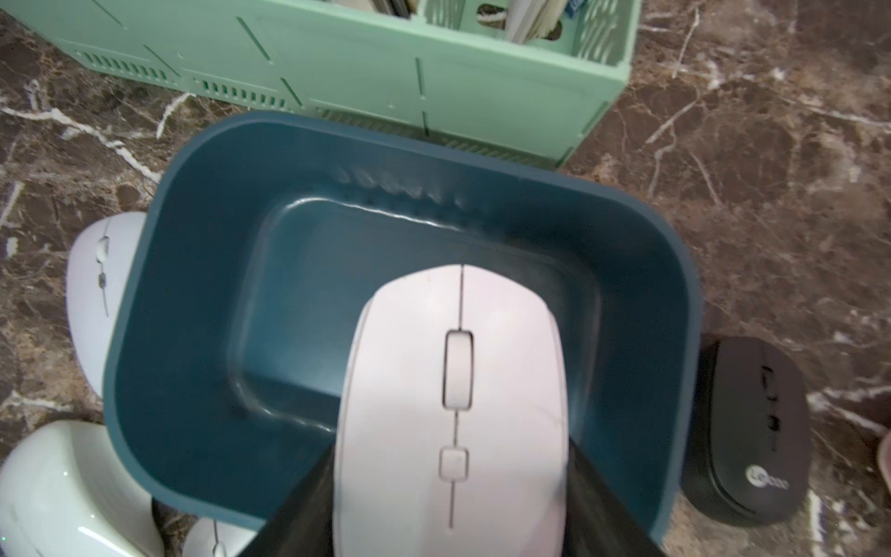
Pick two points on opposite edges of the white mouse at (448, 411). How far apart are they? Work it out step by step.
Real size: about 5.5 cm
Opposite edges: (340, 411), (566, 411)
Size in the image = 566 - 340 = 226 px
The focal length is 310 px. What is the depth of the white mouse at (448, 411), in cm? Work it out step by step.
Depth = focal length * real size / size in the image = 310 * 5.5 / 226 = 7.5 cm
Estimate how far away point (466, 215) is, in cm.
18.6
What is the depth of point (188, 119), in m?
0.213
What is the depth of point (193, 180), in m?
0.145
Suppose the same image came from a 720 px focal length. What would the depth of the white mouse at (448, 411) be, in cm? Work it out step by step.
Depth = focal length * real size / size in the image = 720 * 5.5 / 226 = 17.5 cm
